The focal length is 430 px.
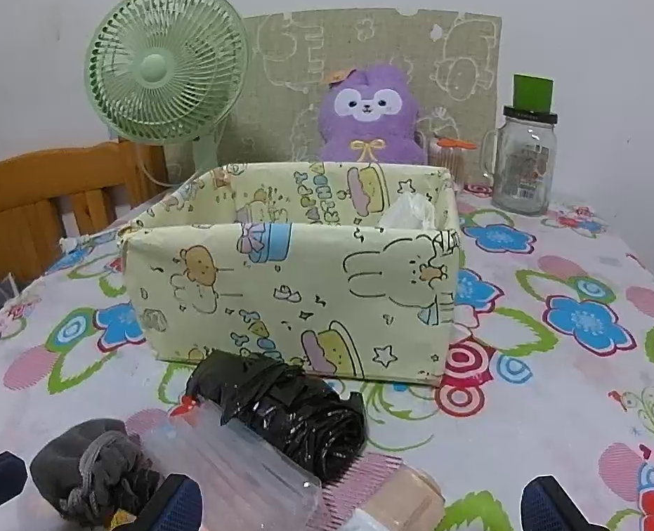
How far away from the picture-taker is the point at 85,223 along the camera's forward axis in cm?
80.1

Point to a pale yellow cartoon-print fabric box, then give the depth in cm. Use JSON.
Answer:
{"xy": [294, 296], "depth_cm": 22.8}

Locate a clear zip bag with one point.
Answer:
[238,478]

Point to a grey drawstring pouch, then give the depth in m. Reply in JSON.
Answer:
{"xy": [94, 471], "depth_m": 0.154}

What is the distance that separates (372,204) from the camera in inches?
13.70

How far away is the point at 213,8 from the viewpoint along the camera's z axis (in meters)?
0.436

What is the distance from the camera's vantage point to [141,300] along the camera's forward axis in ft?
0.822

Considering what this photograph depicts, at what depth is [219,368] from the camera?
227 mm

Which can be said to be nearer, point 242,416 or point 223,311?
point 242,416

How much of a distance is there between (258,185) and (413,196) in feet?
0.451

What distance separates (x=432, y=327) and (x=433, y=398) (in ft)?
0.149

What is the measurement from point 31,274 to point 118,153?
0.438 m

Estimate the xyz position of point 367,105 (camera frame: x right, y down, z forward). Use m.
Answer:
(0.050, -0.222, 0.562)

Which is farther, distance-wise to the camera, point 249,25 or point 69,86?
point 69,86

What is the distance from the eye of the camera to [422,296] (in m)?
0.215

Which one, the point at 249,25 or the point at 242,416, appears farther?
the point at 249,25

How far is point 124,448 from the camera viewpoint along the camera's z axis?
0.171m

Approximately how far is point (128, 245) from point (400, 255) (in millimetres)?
152

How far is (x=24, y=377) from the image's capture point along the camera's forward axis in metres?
0.277

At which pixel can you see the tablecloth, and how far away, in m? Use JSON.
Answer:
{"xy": [575, 387], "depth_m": 0.232}

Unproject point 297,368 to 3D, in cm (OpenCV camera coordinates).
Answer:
(-1.6, 5.3, 21.9)
